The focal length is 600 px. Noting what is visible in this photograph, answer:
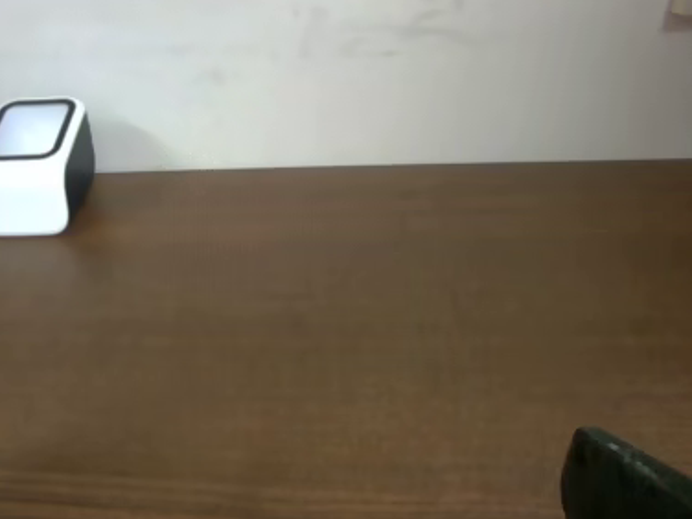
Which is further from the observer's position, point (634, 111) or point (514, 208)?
point (634, 111)

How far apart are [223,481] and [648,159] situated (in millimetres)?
564

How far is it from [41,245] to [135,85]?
193 millimetres

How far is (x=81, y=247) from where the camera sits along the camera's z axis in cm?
48.2

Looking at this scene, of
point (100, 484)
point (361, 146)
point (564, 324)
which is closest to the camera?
point (100, 484)

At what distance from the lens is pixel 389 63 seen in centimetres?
58.1

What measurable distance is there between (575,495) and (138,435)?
26.6 centimetres

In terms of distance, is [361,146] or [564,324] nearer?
[564,324]

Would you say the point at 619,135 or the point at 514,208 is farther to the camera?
the point at 619,135

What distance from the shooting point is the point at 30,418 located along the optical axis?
1.045 ft

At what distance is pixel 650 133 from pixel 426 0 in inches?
10.79

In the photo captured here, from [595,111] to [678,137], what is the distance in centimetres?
9.4

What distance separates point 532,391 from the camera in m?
0.356

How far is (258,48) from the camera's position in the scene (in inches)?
22.13

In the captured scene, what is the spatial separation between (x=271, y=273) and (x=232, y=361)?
0.104 metres

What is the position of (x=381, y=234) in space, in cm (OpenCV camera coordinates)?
(2.9, -2.1, 51.0)

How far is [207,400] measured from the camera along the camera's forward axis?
337mm

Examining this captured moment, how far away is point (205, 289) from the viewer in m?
0.433

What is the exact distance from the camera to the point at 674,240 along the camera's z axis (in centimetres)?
51.1

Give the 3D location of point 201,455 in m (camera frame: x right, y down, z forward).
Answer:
(-0.075, 0.101, 0.304)

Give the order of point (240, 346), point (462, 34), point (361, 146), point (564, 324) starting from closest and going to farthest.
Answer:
point (240, 346) → point (564, 324) → point (462, 34) → point (361, 146)

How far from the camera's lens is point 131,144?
0.604 meters

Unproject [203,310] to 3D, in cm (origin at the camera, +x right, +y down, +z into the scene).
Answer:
(-10.0, 3.5, 41.0)
